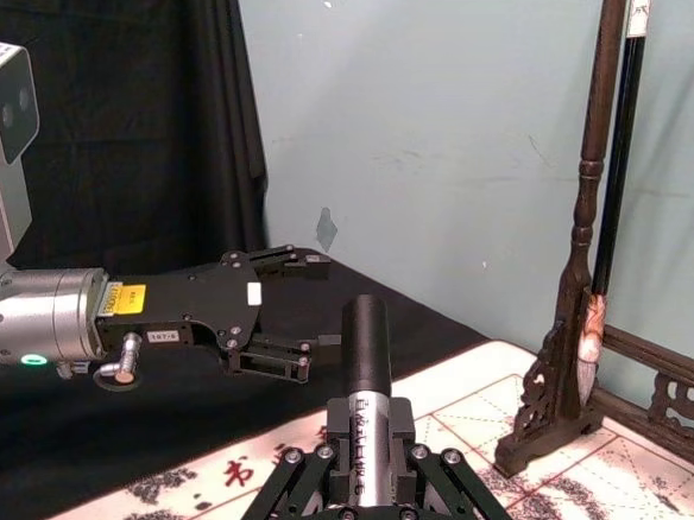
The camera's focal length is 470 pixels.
Behind the marker near 364,336, at a greater camera distance, sits the spot at 339,319, by 15.1 in.
In this image, the depth of the spot at 122,130 is roughly 31.5 in.
Looking through the camera, the spot at 639,26 is about 8.6 in away.
The spot at 466,157 sits 19.2 in from the camera.
